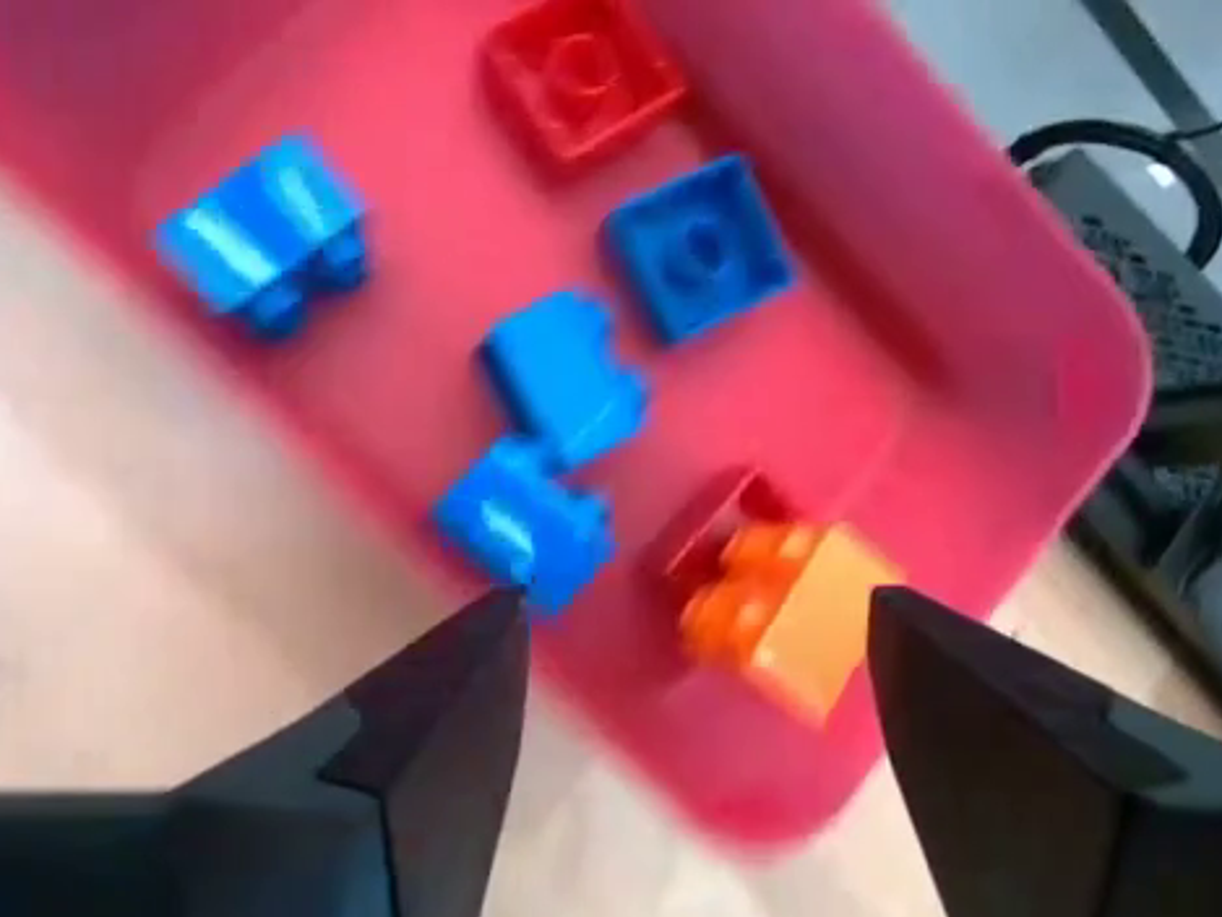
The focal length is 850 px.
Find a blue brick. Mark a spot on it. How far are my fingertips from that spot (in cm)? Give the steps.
Where the fingertips would meet: pixel (702, 618), depth ≈ 10.9 cm
Blue brick: pixel (525, 524), depth ≈ 16.3 cm
Forward = object depth − fingertip depth = 16.3 − 10.9 = 5.4 cm
Right of the fingertips ≈ -2.9 cm
Down from the fingertips ≈ -0.9 cm
Straight-line distance = √(forward² + right² + down²) = √(5.4² + (-2.9)² + (-0.9)²) = 6.2 cm
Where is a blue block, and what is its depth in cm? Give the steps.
Position in the image: (694, 238)
Edge pixels: (629, 283), (773, 216)
Size in pixels = √((773 − 629)² + (283 − 216)²) = 159 px
Real size ≈ 3.5 cm
Distance = focal length × real size / size in pixels = 850 × 3.5 / 159 = 18.7 cm
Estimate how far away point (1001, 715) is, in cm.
7.5
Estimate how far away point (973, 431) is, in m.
0.198
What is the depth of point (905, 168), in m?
0.163
